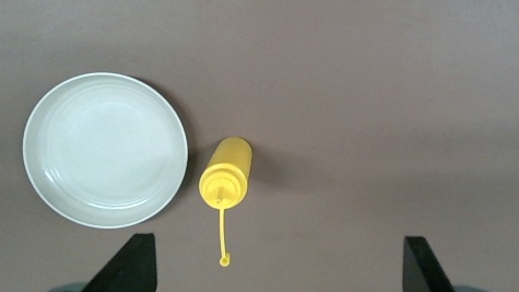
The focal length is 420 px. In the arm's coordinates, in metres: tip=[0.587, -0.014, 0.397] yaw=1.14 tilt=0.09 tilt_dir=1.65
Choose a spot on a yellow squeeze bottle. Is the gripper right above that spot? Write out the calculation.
Yellow squeeze bottle: pixel (224, 177)
Going straight down, the gripper lands at: (277, 114)
Error right in the picture ≈ -0.052 m
Error up in the picture ≈ -0.042 m
Picture right, in the arm's axes = (cos(yaw), sin(yaw)) = (cos(1.14), sin(1.14)) = (0.418, 0.909)
Picture up, in the arm's axes = (-sin(yaw), cos(yaw)) = (-0.909, 0.418)
Move = error right × picture right + error up × picture up = -0.052 × (0.418, 0.909) + (-0.042) × (-0.909, 0.418) = (0.016, -0.065) m
Target = tip + move = (0.587, -0.014) + (0.016, -0.065) = (0.603, -0.079) m
Distance to move = √(0.016² + (-0.065)²) = 0.067 m
Lined up (within 0.02 m)? 0.067 ≥ 0.02, so no
